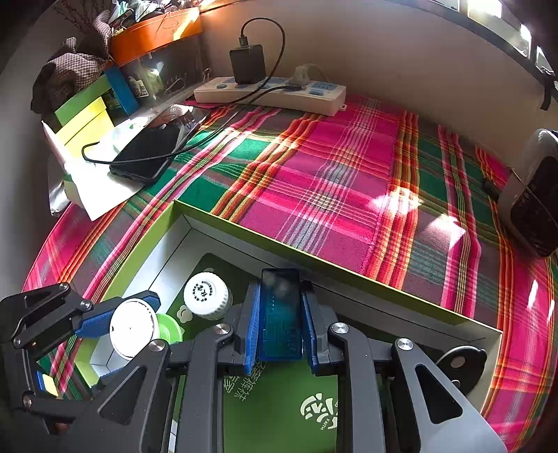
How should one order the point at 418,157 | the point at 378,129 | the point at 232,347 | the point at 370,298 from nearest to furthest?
1. the point at 232,347
2. the point at 370,298
3. the point at 418,157
4. the point at 378,129

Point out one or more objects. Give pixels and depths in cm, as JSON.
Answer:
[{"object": "translucent blue case", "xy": [281, 314], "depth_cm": 10.9}, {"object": "green printed card", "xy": [279, 411], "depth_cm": 9.3}]

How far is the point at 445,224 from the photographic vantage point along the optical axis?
0.491 feet

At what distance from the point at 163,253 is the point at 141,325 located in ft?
0.227

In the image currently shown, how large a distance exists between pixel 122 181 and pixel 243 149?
14.7cm

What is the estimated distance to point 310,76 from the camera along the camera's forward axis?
26.8cm

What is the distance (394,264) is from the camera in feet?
0.451

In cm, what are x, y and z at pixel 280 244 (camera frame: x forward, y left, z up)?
(11.3, -0.1, -0.6)

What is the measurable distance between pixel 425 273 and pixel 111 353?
249mm

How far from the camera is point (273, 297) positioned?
0.372ft

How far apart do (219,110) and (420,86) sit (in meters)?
0.329

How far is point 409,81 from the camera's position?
23.1cm

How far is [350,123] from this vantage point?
9.40 inches

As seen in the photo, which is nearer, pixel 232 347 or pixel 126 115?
pixel 232 347

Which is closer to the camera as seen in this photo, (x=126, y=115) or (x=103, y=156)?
(x=103, y=156)

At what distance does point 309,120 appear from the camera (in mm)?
243

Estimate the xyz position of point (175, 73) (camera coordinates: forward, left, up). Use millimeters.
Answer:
(351, 237, 373)

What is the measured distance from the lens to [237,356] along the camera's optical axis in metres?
0.068
